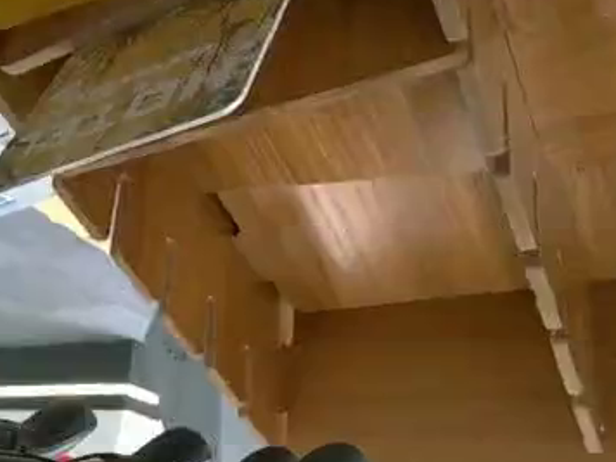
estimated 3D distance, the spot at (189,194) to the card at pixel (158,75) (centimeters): 11
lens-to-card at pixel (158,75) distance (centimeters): 12
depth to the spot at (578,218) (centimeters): 21
